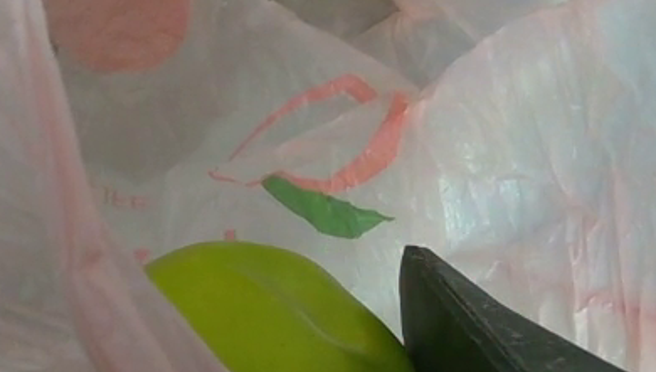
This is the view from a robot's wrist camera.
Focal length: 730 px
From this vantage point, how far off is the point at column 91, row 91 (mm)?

238

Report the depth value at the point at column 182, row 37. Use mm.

247

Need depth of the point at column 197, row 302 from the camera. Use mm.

108

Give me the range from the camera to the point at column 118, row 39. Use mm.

238

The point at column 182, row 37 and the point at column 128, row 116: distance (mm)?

33

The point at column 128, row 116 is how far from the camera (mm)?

242

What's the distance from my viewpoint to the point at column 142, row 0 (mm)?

237

